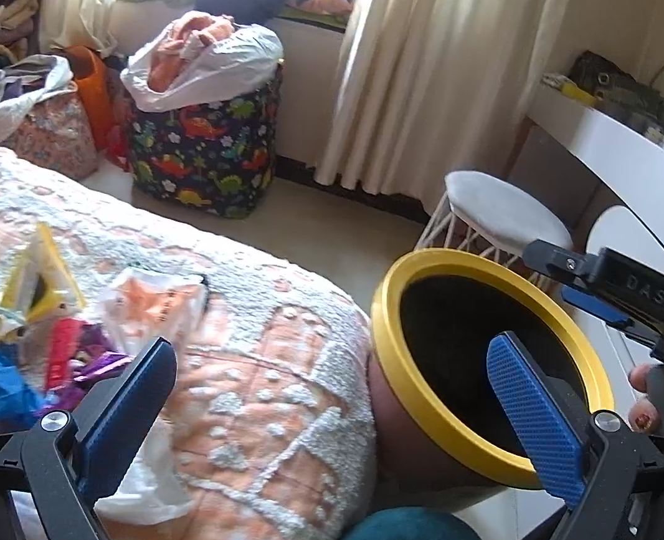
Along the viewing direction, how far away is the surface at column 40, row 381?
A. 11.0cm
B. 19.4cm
B. 19.4cm
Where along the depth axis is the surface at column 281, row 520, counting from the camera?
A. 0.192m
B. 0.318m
A. 0.192m
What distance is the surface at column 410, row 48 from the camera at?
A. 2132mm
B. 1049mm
B. 1049mm
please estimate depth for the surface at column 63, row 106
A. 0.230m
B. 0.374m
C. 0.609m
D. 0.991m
D. 0.991m
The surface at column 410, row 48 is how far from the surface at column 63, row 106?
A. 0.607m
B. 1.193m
B. 1.193m
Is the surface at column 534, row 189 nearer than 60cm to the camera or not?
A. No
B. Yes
A. No
